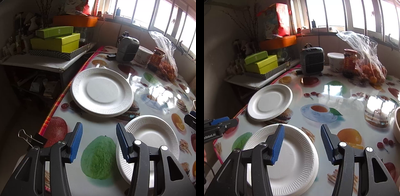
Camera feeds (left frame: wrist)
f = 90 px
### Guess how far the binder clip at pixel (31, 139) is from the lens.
About 5.6 in

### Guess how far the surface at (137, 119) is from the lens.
About 7.5 in

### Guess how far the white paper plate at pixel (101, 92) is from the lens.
About 10.0 in

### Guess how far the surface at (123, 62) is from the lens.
About 16.3 in

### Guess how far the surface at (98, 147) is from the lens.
About 6.3 in

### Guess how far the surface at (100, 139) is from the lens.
About 6.8 in

